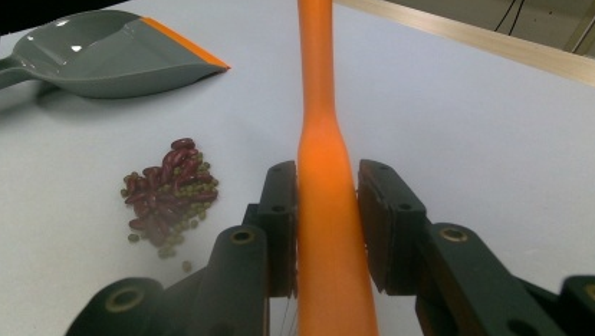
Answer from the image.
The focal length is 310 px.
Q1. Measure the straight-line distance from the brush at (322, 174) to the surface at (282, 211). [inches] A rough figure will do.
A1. They're about 1 in apart.

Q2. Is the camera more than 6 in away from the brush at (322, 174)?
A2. no

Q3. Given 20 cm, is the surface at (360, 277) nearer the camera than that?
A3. yes

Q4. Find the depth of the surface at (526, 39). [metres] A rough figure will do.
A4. About 1.13 m.

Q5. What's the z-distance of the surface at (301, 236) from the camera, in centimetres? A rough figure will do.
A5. I'd say 9 cm.

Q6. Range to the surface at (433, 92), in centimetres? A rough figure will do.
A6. Its depth is about 27 cm.

